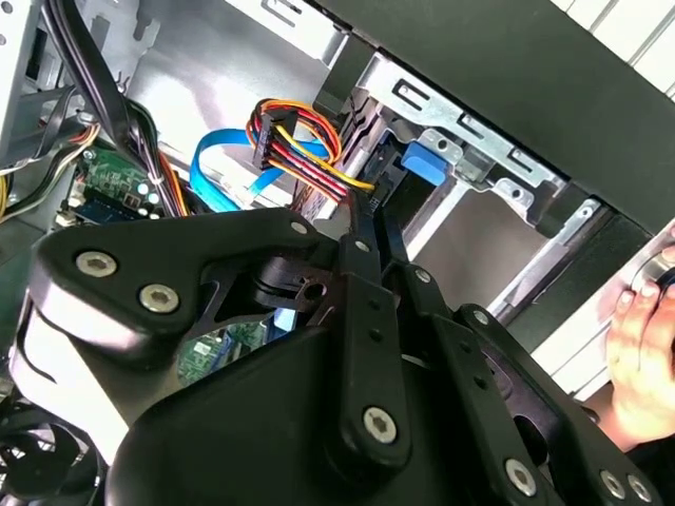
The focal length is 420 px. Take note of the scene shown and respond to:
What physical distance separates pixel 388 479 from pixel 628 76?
13.5cm

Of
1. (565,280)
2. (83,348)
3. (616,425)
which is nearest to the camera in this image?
(83,348)

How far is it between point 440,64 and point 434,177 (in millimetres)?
41

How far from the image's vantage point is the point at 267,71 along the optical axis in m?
0.286

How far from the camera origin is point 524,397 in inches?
4.05

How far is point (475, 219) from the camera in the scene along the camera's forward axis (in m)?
0.258

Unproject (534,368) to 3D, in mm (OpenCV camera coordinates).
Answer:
(52, 31, 108)

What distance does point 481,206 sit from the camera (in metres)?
0.258

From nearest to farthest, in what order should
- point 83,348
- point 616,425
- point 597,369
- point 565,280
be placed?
point 83,348 → point 565,280 → point 597,369 → point 616,425

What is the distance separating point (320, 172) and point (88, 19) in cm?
16.5

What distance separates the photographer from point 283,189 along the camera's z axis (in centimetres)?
30.7

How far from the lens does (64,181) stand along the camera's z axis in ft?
1.013

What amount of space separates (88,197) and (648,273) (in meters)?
0.458

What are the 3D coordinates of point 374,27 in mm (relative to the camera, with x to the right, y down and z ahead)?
(11, -64, 119)

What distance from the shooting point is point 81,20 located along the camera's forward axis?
16.2cm

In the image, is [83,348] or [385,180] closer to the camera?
[83,348]

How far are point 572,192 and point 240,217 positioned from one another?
0.116 meters

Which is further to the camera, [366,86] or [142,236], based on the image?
[366,86]

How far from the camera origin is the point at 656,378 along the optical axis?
0.349 metres

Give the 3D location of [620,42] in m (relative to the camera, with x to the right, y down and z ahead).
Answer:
(0.193, -0.140, 0.280)

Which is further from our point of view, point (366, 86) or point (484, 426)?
point (366, 86)

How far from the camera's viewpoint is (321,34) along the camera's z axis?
124 millimetres
